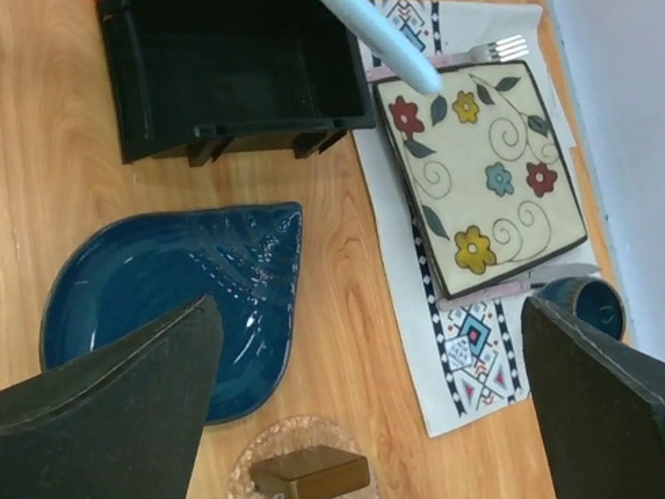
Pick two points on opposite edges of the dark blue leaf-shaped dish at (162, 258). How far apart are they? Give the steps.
Real span ≈ 16.0 cm
Edges: (52, 292), (292, 318)
Apparent span = √((292 − 52)² + (318 − 292)²) = 241 px
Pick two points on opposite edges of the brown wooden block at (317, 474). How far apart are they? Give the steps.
Real span ≈ 7.9 cm
Edges: (259, 490), (366, 461)
Apparent span = √((366 − 259)² + (490 − 461)²) = 111 px
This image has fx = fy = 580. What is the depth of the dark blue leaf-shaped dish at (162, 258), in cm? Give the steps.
Depth = focal length × real span / apparent span = 580 × 16.0 / 241 = 38.5 cm
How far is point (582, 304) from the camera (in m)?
0.579
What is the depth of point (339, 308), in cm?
49.2
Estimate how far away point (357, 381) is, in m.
0.488
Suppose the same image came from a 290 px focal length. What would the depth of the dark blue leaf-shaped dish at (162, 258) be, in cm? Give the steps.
Depth = focal length × real span / apparent span = 290 × 16.0 / 241 = 19.3 cm
